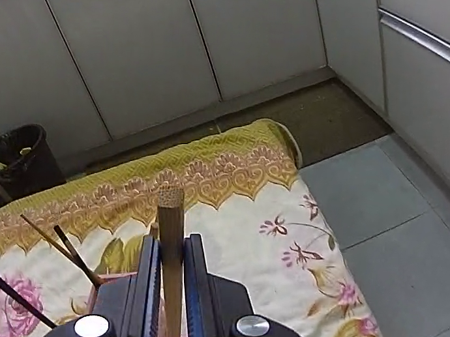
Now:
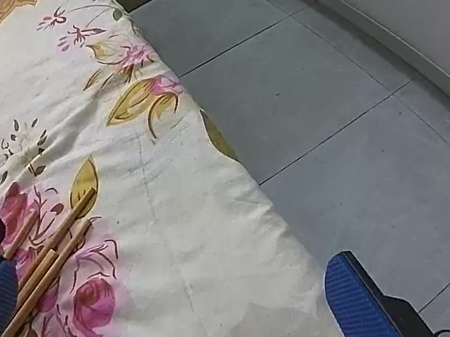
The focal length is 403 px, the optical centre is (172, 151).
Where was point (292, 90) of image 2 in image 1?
[424, 283]
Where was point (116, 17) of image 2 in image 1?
[331, 246]
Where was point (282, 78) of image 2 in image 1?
[418, 270]
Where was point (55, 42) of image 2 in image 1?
[279, 254]
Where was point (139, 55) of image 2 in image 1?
[352, 295]
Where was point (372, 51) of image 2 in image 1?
out of view
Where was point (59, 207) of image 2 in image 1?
out of view
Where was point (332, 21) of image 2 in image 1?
out of view
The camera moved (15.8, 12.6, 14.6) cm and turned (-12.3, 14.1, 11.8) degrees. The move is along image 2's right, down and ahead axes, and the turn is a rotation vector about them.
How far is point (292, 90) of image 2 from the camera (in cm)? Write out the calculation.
Match in image 1: (424, 283)
Lens distortion: too large to triangulate
Depth by eye ≈ 69.1 cm
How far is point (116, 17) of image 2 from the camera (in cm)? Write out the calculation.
Match in image 1: (331, 246)
Lens distortion: too large to triangulate
Depth by eye ≈ 42.0 cm
